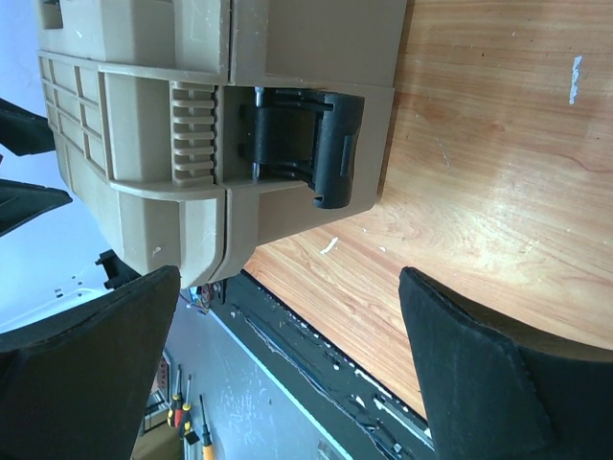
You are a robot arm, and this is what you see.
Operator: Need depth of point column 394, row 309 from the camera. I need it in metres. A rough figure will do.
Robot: 0.34 m or so.
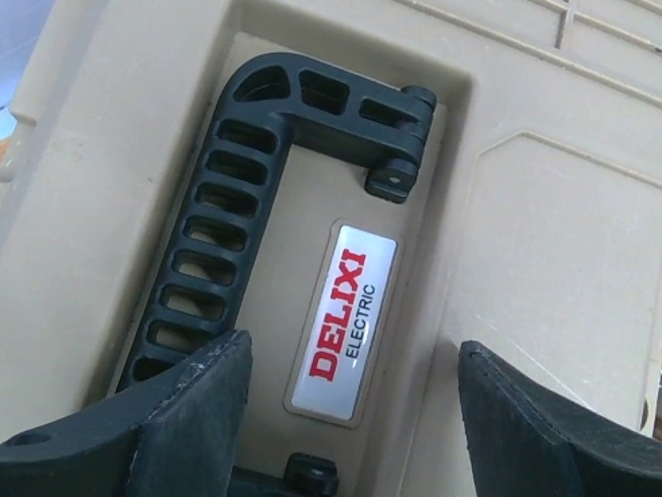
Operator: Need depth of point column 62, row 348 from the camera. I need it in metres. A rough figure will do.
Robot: 0.14 m or so.
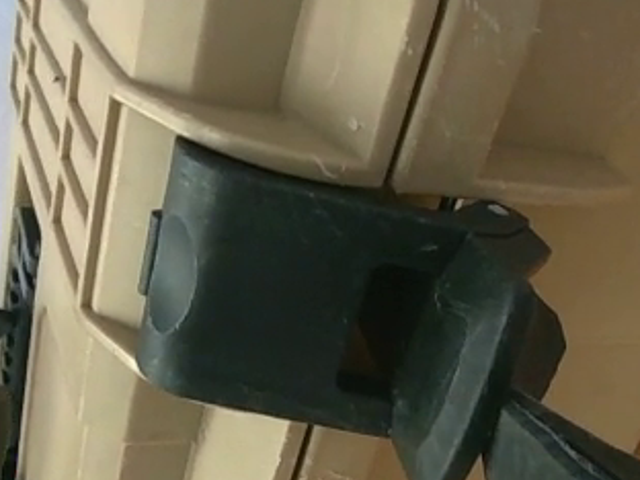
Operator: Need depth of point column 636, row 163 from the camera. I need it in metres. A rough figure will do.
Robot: 0.22 m or so.
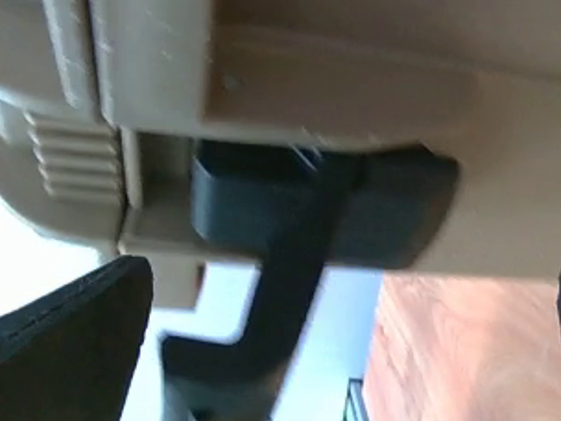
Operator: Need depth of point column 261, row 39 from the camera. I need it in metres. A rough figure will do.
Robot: 0.15 m or so.
